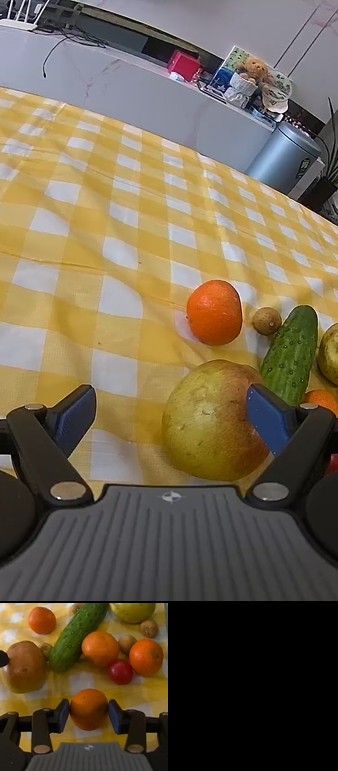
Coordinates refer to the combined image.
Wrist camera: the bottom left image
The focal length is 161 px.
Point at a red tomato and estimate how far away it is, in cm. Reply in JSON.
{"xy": [120, 672], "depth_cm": 17.9}
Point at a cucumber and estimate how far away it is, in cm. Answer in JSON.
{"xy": [79, 630], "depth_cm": 20.3}
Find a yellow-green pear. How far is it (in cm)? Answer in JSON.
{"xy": [132, 605], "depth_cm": 19.5}
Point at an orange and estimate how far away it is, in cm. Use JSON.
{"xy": [89, 709], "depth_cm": 12.3}
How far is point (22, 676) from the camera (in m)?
0.168
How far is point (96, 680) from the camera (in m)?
0.201
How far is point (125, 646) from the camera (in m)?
0.198
